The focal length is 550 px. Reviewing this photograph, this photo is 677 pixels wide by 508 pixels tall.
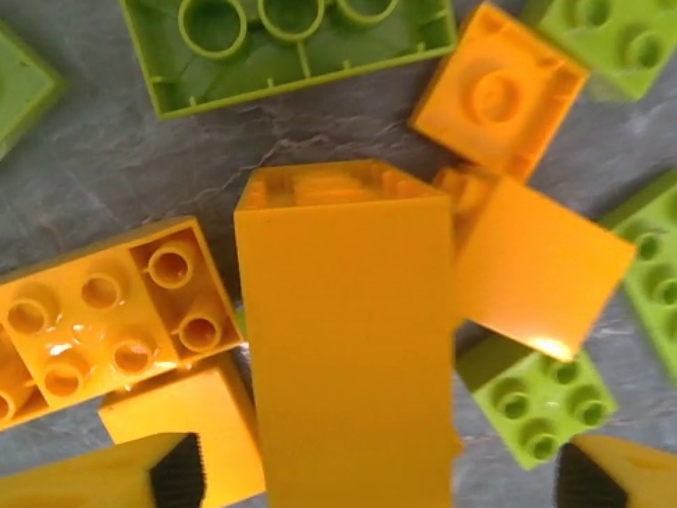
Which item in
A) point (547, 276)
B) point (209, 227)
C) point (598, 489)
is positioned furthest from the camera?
point (209, 227)

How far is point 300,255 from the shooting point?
0.261 feet

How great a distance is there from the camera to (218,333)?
12.6 cm

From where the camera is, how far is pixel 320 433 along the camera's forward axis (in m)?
0.09

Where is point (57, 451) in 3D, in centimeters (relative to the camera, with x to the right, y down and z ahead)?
(-7.7, 5.4, 15.3)

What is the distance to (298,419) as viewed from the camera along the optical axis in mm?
86

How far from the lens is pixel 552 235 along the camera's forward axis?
11.7cm

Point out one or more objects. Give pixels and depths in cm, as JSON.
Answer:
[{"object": "long orange brick", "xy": [345, 382], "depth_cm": 8.5}]

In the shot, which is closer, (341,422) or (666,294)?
(341,422)

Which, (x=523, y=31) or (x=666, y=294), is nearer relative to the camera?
(x=523, y=31)

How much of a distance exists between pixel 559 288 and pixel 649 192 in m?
0.05

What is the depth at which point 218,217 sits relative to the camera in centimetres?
14.1

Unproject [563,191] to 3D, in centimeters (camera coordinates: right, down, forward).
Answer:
(6.3, -1.7, 14.8)

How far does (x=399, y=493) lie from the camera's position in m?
0.09

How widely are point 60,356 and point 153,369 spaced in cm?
2.0

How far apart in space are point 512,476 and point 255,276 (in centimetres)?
13.3

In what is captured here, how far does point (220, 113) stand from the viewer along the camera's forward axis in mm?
135

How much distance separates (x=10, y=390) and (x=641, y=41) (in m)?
0.16
